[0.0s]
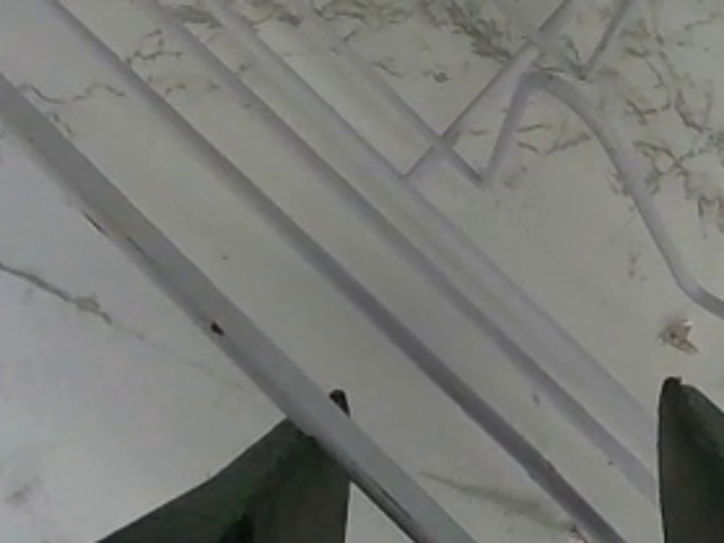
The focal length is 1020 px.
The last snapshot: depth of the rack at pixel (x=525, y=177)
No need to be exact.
Looking through the camera, the rack at pixel (x=525, y=177) is about 23 centimetres away.
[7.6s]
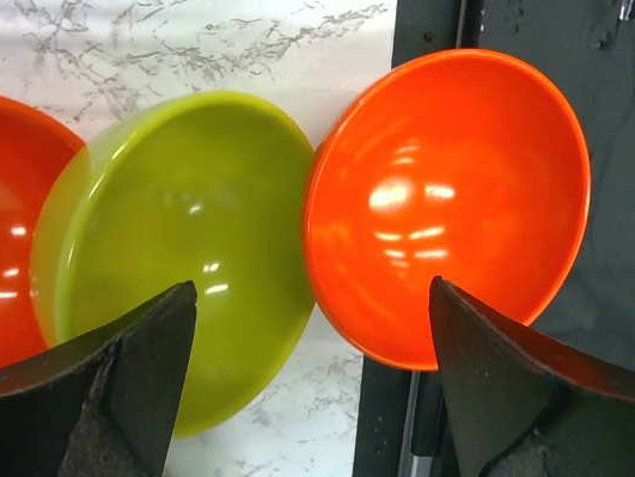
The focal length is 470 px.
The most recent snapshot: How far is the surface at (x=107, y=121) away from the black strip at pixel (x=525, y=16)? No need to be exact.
Taking depth into account, the surface at (x=107, y=121) and the black strip at pixel (x=525, y=16) are 18 centimetres apart.
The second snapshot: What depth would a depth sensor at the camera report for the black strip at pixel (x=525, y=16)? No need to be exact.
The z-distance from the camera to the black strip at pixel (x=525, y=16) is 19 centimetres.
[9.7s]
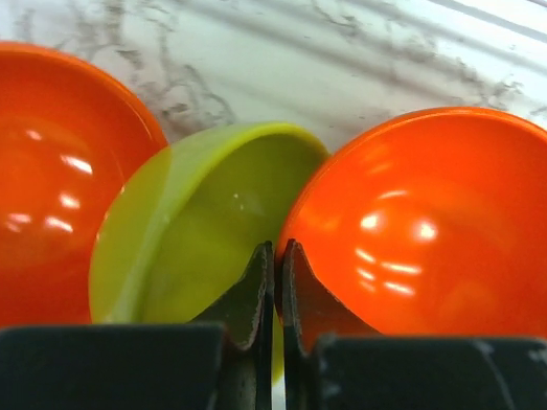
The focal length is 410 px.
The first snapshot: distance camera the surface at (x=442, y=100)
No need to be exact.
The surface at (x=442, y=100) is at a depth of 24 centimetres.
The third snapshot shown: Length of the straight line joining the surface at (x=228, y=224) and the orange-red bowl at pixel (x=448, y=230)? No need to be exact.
As the crow flies, the surface at (x=228, y=224) to the orange-red bowl at pixel (x=448, y=230) is 9 centimetres.
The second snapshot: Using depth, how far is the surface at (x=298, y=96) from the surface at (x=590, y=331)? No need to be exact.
The real-world distance between the surface at (x=298, y=96) and the surface at (x=590, y=331) is approximately 18 centimetres.
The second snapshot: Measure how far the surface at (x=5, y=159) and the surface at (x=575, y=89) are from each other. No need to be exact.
The Euclidean distance from the surface at (x=5, y=159) to the surface at (x=575, y=89) measures 23 centimetres.
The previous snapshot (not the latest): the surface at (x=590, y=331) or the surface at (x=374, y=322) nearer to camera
Measured from the camera, the closer of the surface at (x=590, y=331) and the surface at (x=374, y=322) is the surface at (x=374, y=322).
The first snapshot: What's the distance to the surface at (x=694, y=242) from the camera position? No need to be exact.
In camera coordinates, the surface at (x=694, y=242) has a depth of 22 centimetres.
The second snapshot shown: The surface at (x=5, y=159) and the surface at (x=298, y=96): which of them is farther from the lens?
Given the surface at (x=5, y=159) and the surface at (x=298, y=96), the farther one from the lens is the surface at (x=298, y=96).
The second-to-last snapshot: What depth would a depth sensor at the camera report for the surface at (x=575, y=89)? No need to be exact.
The depth of the surface at (x=575, y=89) is 20 centimetres.
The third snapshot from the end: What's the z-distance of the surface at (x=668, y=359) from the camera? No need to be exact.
The surface at (x=668, y=359) has a depth from the camera of 22 centimetres.
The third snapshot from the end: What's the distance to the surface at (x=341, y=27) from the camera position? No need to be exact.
In camera coordinates, the surface at (x=341, y=27) has a depth of 24 centimetres.
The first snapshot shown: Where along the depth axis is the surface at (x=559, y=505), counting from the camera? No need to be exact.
The surface at (x=559, y=505) appears at a camera distance of 23 centimetres.
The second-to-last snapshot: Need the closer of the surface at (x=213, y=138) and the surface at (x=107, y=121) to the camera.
Between the surface at (x=213, y=138) and the surface at (x=107, y=121), the one closer to the camera is the surface at (x=213, y=138).
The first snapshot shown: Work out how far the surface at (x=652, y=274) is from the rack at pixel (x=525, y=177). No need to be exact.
A straight line from the surface at (x=652, y=274) to the rack at pixel (x=525, y=177) would be 4 centimetres long.
